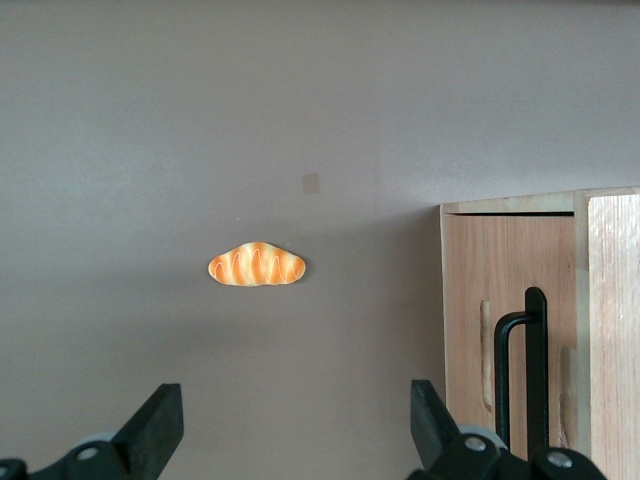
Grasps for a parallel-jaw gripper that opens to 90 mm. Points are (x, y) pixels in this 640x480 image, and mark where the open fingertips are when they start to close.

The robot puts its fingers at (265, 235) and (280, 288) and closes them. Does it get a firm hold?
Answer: Yes

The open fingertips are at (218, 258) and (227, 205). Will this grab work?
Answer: No

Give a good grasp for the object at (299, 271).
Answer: [[255, 235], [260, 289]]

